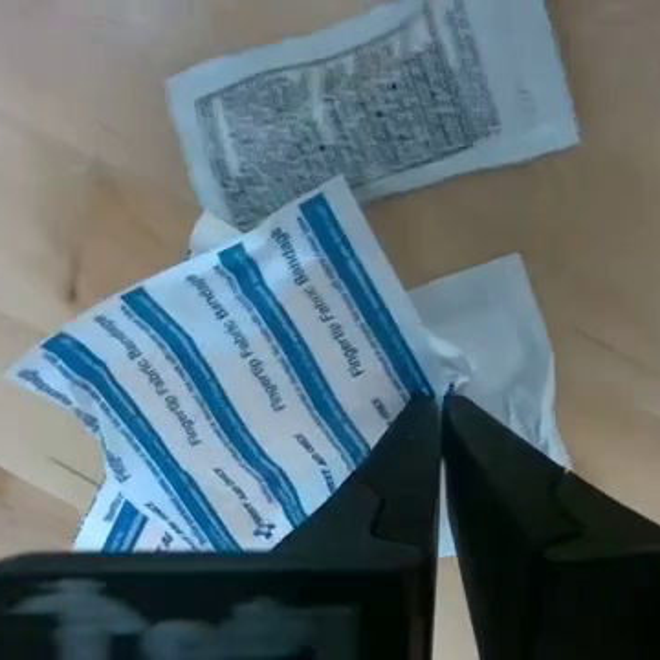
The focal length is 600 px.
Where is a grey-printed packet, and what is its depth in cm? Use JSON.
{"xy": [371, 101], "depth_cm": 8.9}
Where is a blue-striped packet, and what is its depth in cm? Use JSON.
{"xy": [235, 367], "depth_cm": 11.0}
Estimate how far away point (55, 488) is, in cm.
14.9
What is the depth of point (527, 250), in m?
0.094
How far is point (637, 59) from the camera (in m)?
0.081
